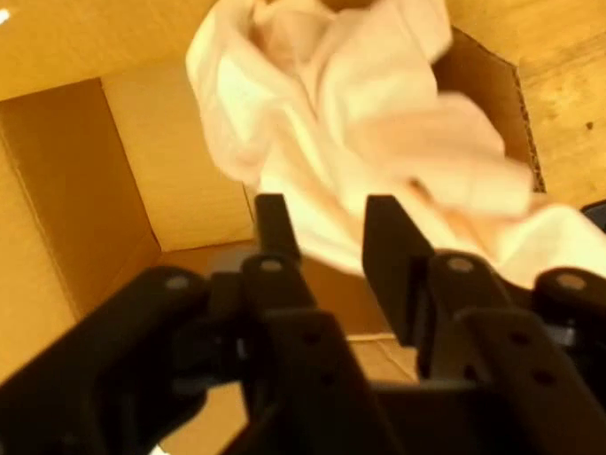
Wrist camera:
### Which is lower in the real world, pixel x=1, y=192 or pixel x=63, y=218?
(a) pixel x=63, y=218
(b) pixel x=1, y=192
(a)

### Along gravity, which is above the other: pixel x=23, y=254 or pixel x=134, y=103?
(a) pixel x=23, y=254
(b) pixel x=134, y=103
(a)

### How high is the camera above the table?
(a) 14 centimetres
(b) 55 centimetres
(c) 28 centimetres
(b)

